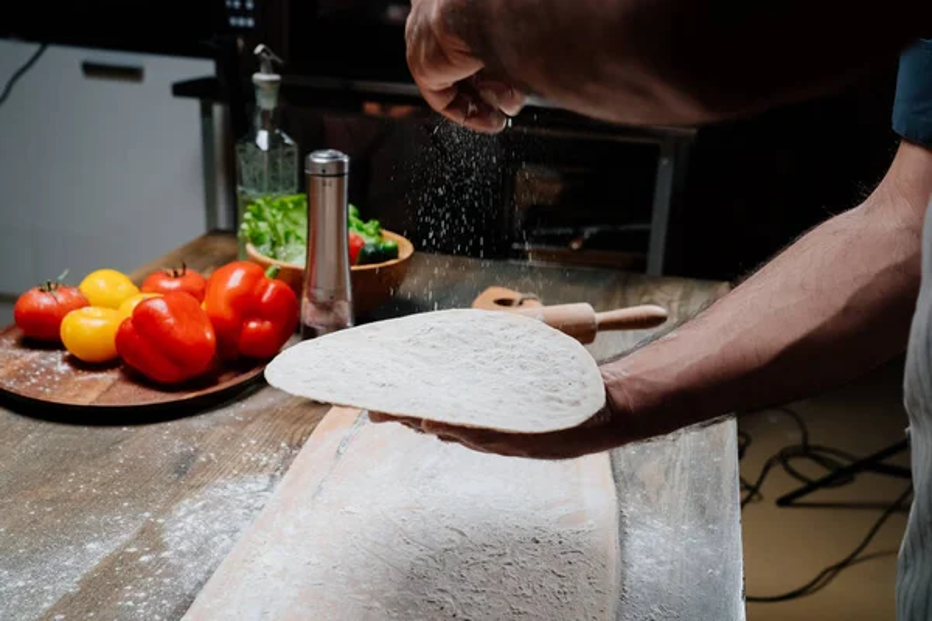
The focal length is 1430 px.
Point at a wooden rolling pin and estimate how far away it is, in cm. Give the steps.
Position in the image: (594, 320)
Endpoints: (505, 311), (665, 319)
Size in pixels = sqrt((665 - 505)^2 + (319 - 311)^2) = 160 px
Real size: about 17.1 cm
Depth = focal length * real size / size in pixels = 1430 * 17.1 / 160 = 152.8 cm
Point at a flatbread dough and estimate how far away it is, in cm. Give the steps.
Position in the image: (449, 371)
Endpoints: (272, 362), (601, 381)
Size in pixels = sqrt((601 - 272)^2 + (381 - 362)^2) = 330 px
Real size: about 28.1 cm
Depth = focal length * real size / size in pixels = 1430 * 28.1 / 330 = 121.8 cm
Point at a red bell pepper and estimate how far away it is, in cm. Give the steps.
Position in the image: (168, 339)
Endpoints: (117, 337), (216, 342)
Size in pixels = sqrt((216 - 117)^2 + (342 - 337)^2) = 99 px
Real size: about 10.0 cm
Depth = focal length * real size / size in pixels = 1430 * 10.0 / 99 = 144.4 cm
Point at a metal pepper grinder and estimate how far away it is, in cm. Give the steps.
Position in the image: (326, 246)
Endpoints: (323, 334), (328, 151)
Size in pixels = sqrt((328 - 323)^2 + (334 - 151)^2) = 183 px
Real size: about 19.6 cm
Depth = focal length * real size / size in pixels = 1430 * 19.6 / 183 = 153.2 cm
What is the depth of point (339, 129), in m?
2.295
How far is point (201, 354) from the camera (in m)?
1.451
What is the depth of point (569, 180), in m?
2.294
